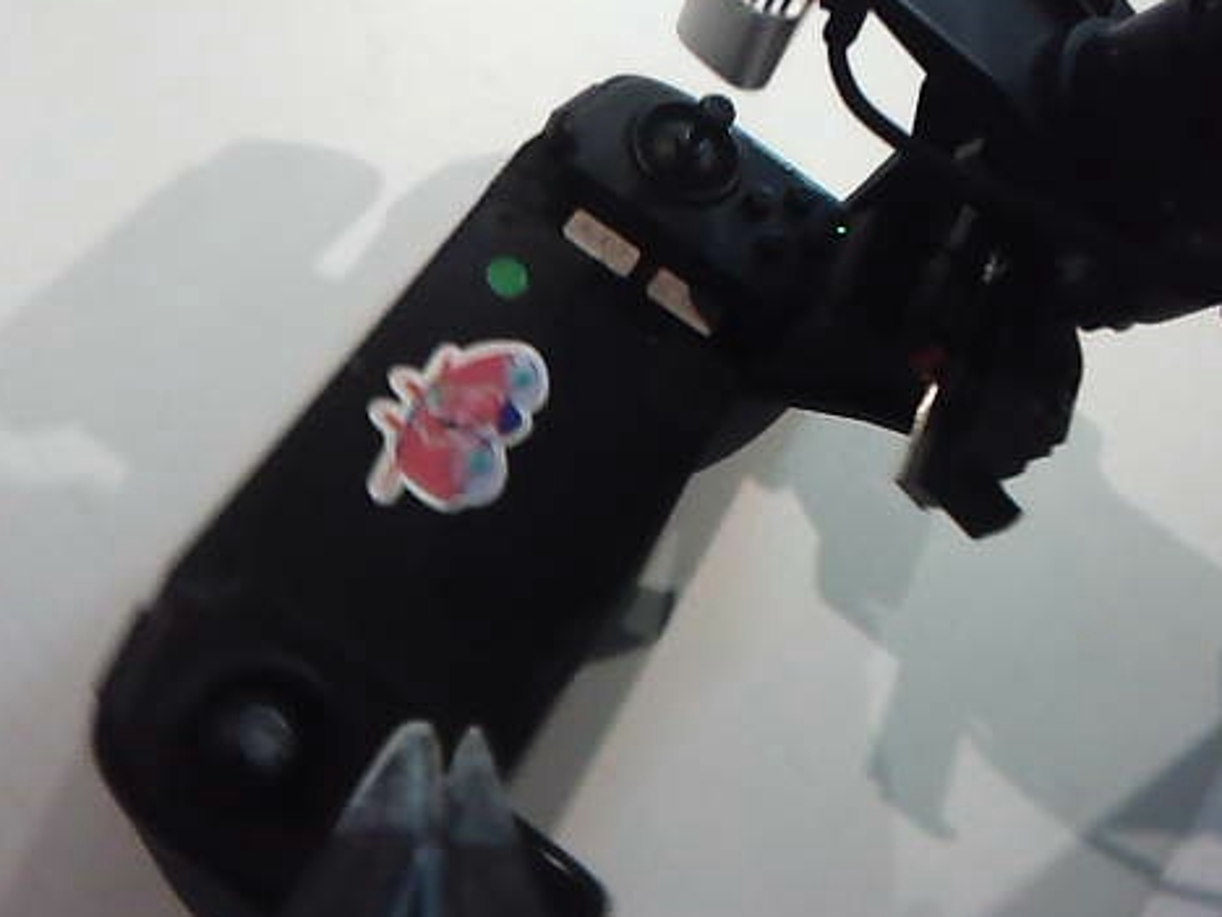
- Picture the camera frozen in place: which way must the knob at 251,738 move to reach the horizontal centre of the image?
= right
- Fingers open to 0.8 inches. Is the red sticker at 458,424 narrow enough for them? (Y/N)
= N.
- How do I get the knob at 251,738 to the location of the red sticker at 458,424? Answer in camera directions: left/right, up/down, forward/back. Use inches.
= right by 1; up by 2; forward by 2
